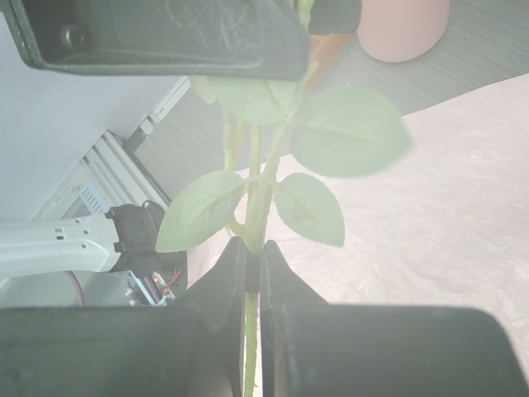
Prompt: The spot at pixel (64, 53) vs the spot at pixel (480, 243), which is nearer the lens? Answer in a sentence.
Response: In the depth comparison of the spot at pixel (64, 53) and the spot at pixel (480, 243), the closer one is the spot at pixel (64, 53).

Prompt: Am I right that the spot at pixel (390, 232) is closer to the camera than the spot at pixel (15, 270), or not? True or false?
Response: False

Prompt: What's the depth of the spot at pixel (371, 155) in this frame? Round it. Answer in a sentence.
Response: The estimated depth of the spot at pixel (371, 155) from the camera is 0.11 m.

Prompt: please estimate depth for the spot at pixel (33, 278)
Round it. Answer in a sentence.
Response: The scene depth at the spot at pixel (33, 278) is 0.71 m.

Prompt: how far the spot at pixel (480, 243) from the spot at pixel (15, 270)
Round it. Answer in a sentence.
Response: The distance from the spot at pixel (480, 243) to the spot at pixel (15, 270) is 0.53 m.

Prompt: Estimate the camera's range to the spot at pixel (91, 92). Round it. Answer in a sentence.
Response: The camera is separated from the spot at pixel (91, 92) by 0.65 m.

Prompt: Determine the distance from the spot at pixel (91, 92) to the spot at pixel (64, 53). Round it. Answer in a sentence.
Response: The vector from the spot at pixel (91, 92) to the spot at pixel (64, 53) has a length of 0.62 m.

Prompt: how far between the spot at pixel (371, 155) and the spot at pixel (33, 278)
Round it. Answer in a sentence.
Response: Taking depth into account, the spot at pixel (371, 155) and the spot at pixel (33, 278) are 0.80 m apart.

